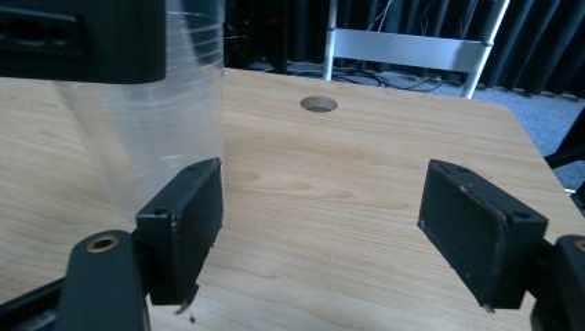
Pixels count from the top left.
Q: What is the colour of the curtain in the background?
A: The curtain in the background is dark, appearing nearly black.
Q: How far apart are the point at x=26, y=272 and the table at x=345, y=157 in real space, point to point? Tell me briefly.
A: Straight line: 265 mm.
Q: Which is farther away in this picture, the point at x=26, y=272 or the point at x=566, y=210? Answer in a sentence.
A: The point at x=566, y=210 is further.
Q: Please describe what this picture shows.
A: The picture shows the dark fingers of a gripper above a light wood-grain surface with a round hole in it, with a clear plastic container on the left and a metal frame, cables and a curtain in the background.
